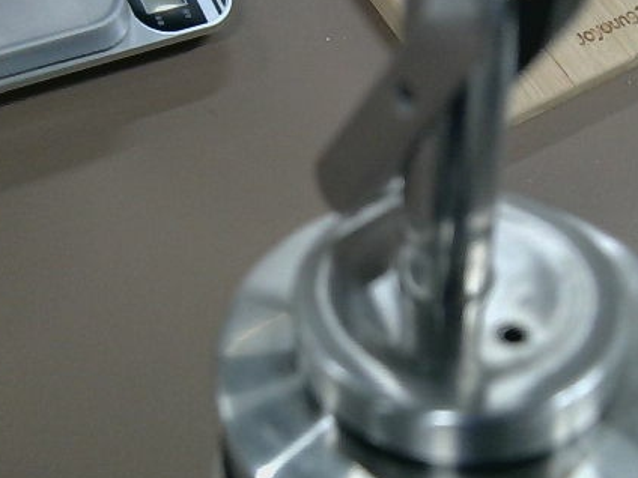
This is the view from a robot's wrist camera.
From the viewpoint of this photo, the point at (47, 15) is 33.4 centimetres away.
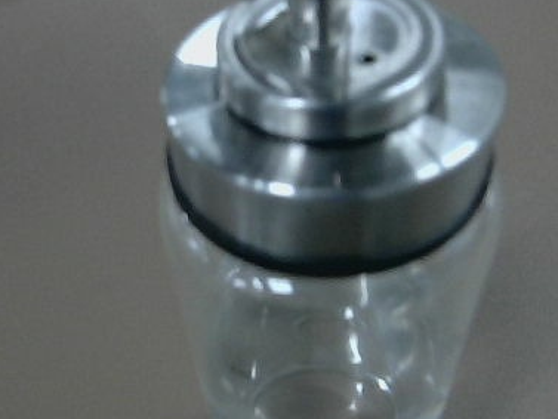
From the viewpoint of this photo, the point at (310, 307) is 12.8 centimetres away.
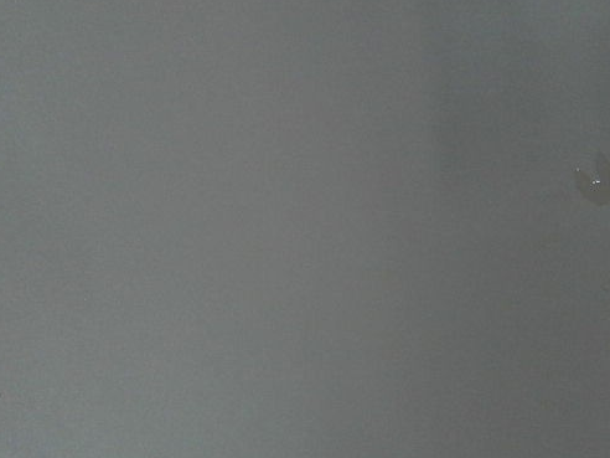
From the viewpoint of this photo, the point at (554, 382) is 33.4 centimetres away.
